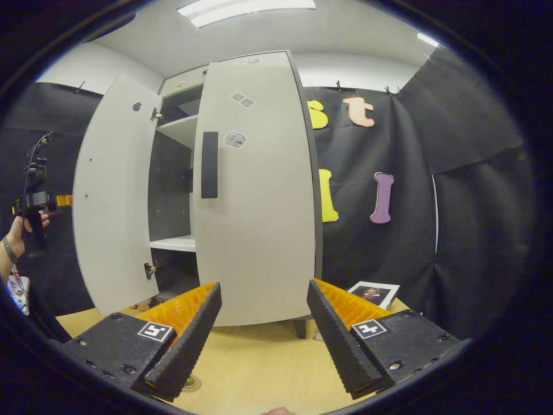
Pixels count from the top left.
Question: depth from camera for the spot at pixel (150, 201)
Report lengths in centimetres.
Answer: around 48.8 centimetres

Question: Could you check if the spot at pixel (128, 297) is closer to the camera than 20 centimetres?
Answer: no

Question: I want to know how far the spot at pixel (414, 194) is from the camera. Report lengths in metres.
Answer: around 0.809 metres

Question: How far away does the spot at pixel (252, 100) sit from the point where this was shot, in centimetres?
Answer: around 39.7 centimetres

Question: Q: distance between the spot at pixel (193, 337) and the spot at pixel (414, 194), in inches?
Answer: around 43.7 inches

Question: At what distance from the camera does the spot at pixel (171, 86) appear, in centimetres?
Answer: around 45.4 centimetres

